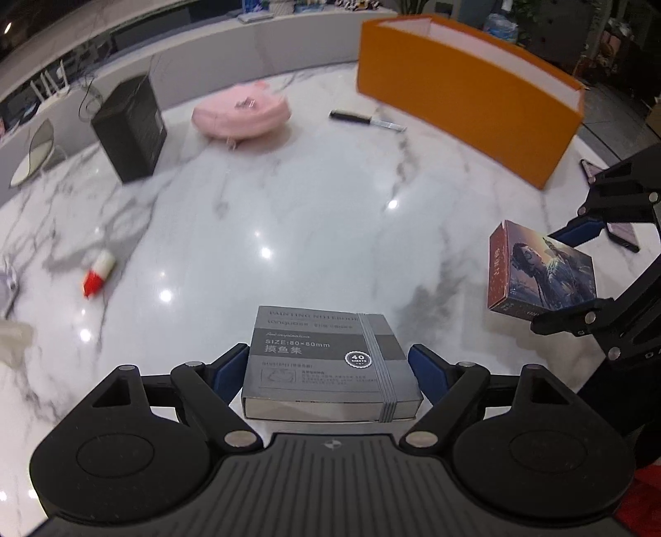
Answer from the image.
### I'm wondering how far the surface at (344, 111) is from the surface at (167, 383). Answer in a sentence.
A string stretched from the surface at (167, 383) to the surface at (344, 111) would measure 15.1 inches.

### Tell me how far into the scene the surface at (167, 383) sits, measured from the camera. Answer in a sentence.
The camera sees the surface at (167, 383) at a depth of 3.4 inches.

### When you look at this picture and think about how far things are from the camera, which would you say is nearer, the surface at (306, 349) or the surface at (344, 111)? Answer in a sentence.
Of the surface at (306, 349) and the surface at (344, 111), the one in front from the camera's view is the surface at (306, 349).

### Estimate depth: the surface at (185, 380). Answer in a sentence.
The surface at (185, 380) lies at roughly 3.3 inches from the camera.

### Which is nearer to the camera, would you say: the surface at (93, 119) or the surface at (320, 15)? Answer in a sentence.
Looking at the surface at (93, 119) and the surface at (320, 15), the camera sits closer to the surface at (93, 119).

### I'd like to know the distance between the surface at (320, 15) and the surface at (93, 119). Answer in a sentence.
A straight line from the surface at (320, 15) to the surface at (93, 119) would be 54.7 inches long.

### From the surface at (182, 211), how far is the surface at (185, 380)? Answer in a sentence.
distance from the surface at (182, 211) to the surface at (185, 380) is roughly 9.3 inches

